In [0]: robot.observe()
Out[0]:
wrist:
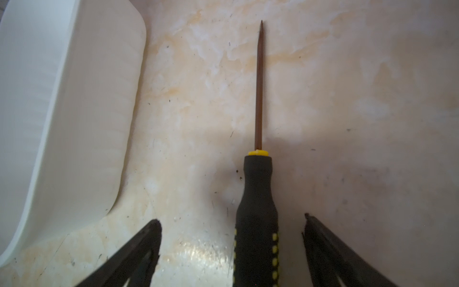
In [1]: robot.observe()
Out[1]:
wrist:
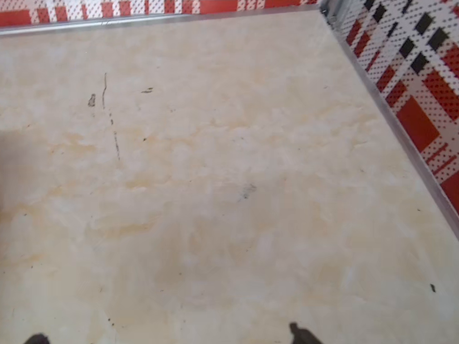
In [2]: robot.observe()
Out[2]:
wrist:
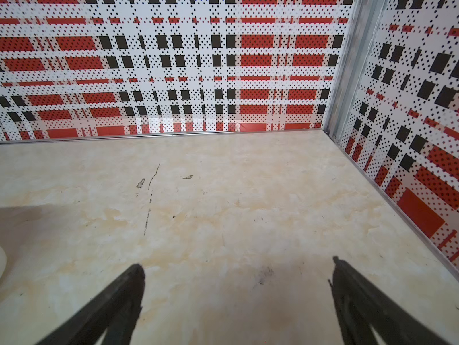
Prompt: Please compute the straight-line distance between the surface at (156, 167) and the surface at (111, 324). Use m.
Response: ~0.319 m

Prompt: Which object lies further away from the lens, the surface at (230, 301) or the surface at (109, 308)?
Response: the surface at (230, 301)

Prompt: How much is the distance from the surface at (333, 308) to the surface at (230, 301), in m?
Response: ~0.099 m

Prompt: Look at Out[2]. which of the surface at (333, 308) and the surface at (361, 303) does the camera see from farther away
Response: the surface at (333, 308)

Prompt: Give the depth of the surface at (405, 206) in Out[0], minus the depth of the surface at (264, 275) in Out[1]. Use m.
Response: -0.225 m

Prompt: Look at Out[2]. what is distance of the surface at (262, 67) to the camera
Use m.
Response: ~0.423 m

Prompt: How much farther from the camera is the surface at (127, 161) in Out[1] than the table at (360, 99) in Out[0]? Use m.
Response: 0.253 m

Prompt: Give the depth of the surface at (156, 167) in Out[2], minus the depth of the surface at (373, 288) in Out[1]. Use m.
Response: 0.060 m

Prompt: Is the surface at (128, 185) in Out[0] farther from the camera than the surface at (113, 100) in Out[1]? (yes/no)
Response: no

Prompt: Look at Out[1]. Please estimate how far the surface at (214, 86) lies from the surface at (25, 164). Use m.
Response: ~0.271 m

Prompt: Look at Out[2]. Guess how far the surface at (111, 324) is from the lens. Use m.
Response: ~0.084 m

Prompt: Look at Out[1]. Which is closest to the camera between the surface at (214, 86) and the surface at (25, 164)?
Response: the surface at (25, 164)

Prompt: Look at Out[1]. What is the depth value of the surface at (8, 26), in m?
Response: ~0.462 m

